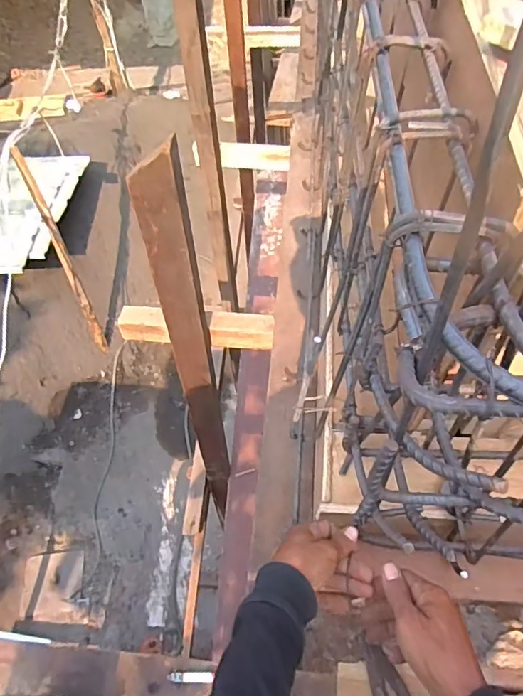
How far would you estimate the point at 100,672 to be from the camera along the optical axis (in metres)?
0.536

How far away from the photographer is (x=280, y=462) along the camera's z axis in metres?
0.757

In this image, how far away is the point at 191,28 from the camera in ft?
3.441

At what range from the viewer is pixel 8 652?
0.553 metres

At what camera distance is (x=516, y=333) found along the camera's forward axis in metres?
0.317

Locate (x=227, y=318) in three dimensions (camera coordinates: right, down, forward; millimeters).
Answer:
(-71, -61, 1042)

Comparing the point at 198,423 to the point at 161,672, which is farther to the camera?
the point at 198,423

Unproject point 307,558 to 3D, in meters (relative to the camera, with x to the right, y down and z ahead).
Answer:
(0.042, 0.193, 0.459)

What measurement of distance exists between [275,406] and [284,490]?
0.438ft

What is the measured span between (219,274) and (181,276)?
2.848 feet

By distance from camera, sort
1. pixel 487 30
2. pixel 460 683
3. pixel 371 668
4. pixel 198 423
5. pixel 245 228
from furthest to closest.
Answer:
1. pixel 245 228
2. pixel 198 423
3. pixel 371 668
4. pixel 487 30
5. pixel 460 683

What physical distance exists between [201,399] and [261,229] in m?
1.140

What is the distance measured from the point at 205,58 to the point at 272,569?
1.102 meters

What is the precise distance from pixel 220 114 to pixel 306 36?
1048 millimetres

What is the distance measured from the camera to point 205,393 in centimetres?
114.4

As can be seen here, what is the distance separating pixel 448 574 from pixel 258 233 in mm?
1662

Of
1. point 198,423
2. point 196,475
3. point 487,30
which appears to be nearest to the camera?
point 487,30

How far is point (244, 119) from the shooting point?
1.920 metres

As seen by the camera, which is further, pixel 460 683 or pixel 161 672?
pixel 161 672

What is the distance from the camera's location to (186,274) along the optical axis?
0.832 metres

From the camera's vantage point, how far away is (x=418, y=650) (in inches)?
16.35

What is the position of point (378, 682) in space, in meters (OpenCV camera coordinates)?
(0.120, 0.341, 0.512)

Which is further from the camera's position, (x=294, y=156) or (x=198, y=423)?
(x=198, y=423)
